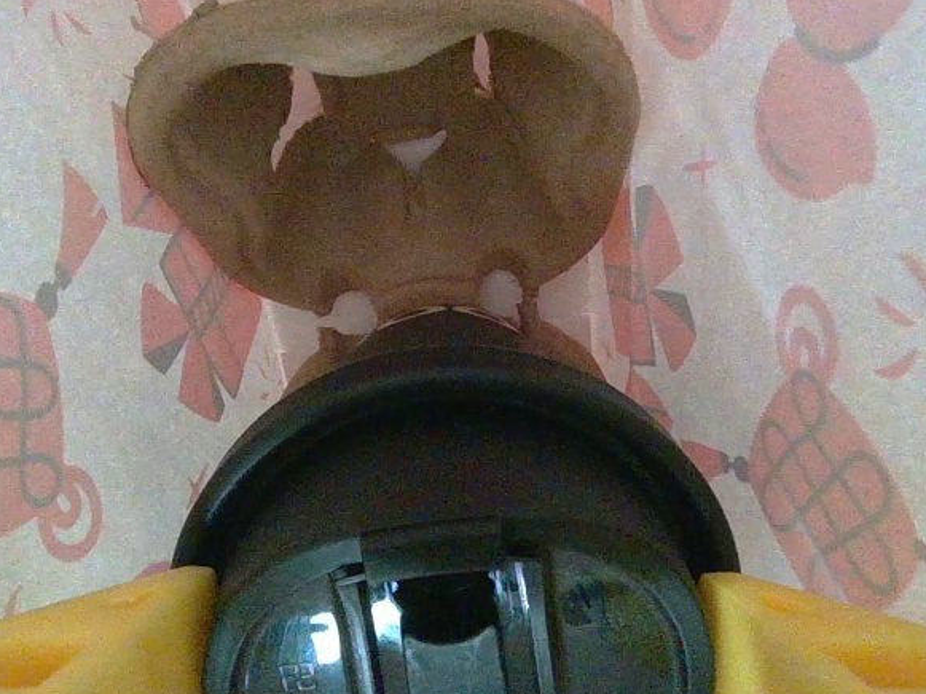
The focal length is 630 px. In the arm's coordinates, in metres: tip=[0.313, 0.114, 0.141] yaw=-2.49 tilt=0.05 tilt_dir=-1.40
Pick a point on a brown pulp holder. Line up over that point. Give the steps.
Brown pulp holder: pixel (383, 147)
Going straight down, the gripper lands at: (457, 601)
Gap right in the picture ≈ -0.017 m
Gap up in the picture ≈ 0.058 m
Picture right, in the arm's axes = (cos(yaw), sin(yaw)) = (cos(-2.49), sin(-2.49)) = (-0.795, -0.606)
Picture up, in the arm's axes = (-sin(yaw), cos(yaw)) = (0.606, -0.795)
Move = gap right · picture right + gap up · picture up = -0.017 · (-0.795, -0.606) + 0.058 · (0.606, -0.795) = (0.049, -0.036) m
Target = tip + move = (0.313, 0.114) + (0.049, -0.036) = (0.362, 0.078) m
Length of the move = √(0.049² + (-0.036)²) = 0.061 m
Lined up before the move (within 0.02 m)? 0.061 ≥ 0.02, so no
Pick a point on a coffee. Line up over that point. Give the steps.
Coffee: pixel (455, 514)
Going straight down, the gripper lands at: (457, 601)
Gap right in the picture ≈ 0.000 m
Gap up in the picture ≈ 0.024 m
Picture right, in the arm's axes = (cos(yaw), sin(yaw)) = (cos(-2.49), sin(-2.49)) = (-0.795, -0.606)
Picture up, in the arm's axes = (-sin(yaw), cos(yaw)) = (0.606, -0.795)
Move = gap right · picture right + gap up · picture up = 0.000 · (-0.795, -0.606) + 0.024 · (0.606, -0.795) = (0.015, -0.019) m
Target = tip + move = (0.313, 0.114) + (0.015, -0.019) = (0.328, 0.095) m
Length of the move = √(0.015² + (-0.019)²) = 0.024 m
Lined up before the move (within 0.02 m)? 0.024 ≥ 0.02, so no
